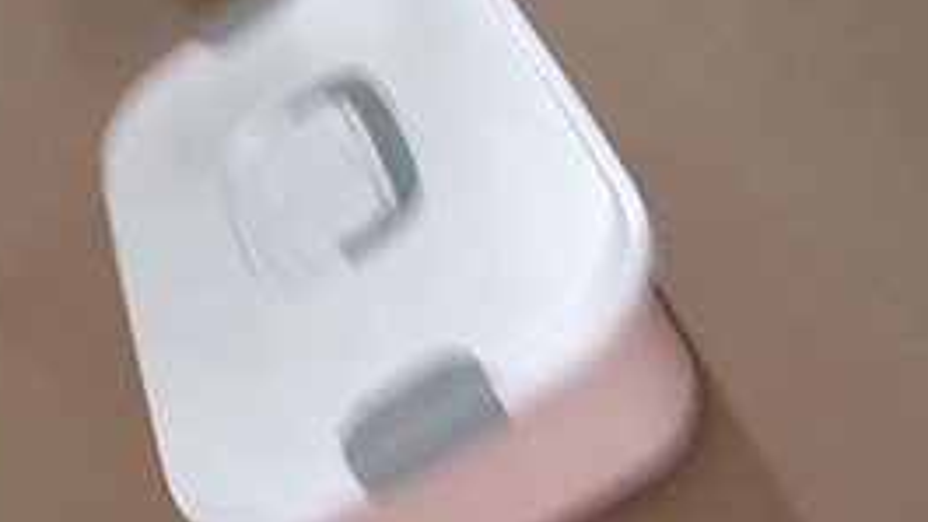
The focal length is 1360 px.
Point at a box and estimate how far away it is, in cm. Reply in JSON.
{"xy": [411, 355], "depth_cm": 54.8}
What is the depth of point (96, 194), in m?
1.021
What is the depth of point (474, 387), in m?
0.521
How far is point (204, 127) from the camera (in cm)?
71.0
